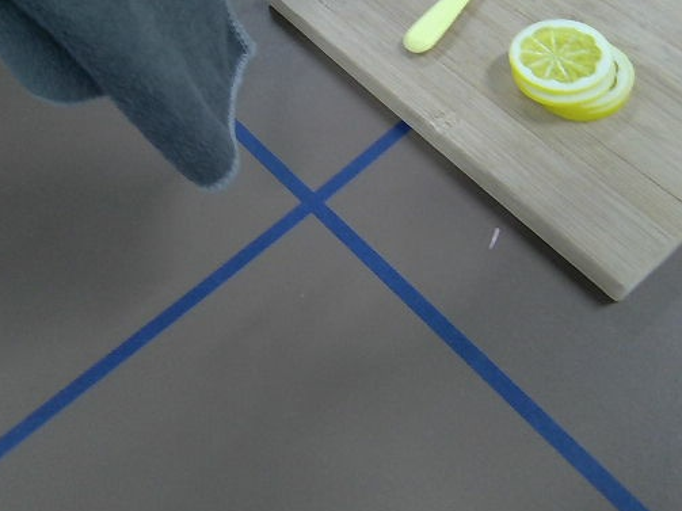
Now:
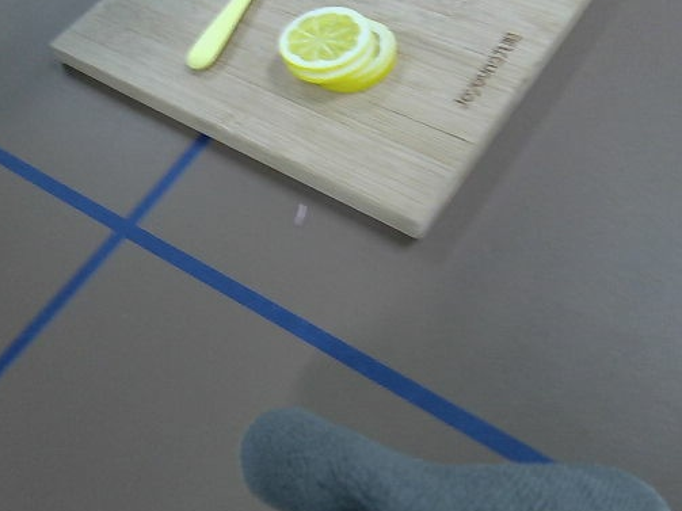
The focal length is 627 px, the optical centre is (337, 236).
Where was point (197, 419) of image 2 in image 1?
[358, 421]
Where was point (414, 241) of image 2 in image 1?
[611, 303]
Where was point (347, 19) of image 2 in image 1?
[589, 40]
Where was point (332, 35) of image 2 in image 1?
[569, 55]
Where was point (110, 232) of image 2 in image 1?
[297, 202]
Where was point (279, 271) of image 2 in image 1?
[463, 293]
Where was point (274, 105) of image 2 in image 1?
[488, 113]
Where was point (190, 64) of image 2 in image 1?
[407, 45]
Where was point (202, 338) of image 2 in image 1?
[375, 340]
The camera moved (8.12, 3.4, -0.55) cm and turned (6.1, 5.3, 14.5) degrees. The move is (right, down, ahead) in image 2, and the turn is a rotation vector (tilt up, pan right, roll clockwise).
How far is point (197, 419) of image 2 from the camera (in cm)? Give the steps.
Match in image 1: (358, 421)
Lens distortion: small
With the camera's turn undone = (358, 421) rotated by (-6.1, -5.3, -14.5) degrees = (356, 491)
Disparity in x = 356 - 197 = 159 px
Pixels from centre = 356 - 337 = 19 px
Depth = (focal length * move right - pixels from centre * move ahead) / disparity = (627 * 8.12 - 19 * (-0.55)) / 159 = (5091.24 - (-10.45)) / 159 = 5101.69 / 159 = 32.1 cm
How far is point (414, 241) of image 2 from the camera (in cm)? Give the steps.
Match in image 1: (611, 303)
Lens distortion: small
With the camera's turn undone = (611, 303) rotated by (-6.1, -5.3, -14.5) degrees = (564, 305)
Disparity in x = 564 - 414 = 150 px
Pixels from centre = 564 - 337 = 227 px
Depth = (focal length * move right - pixels from centre * move ahead) / disparity = (627 * 8.12 - 227 * (-0.55)) / 150 = (5091.24 - (-124.85)) / 150 = 5216.09 / 150 = 34.8 cm
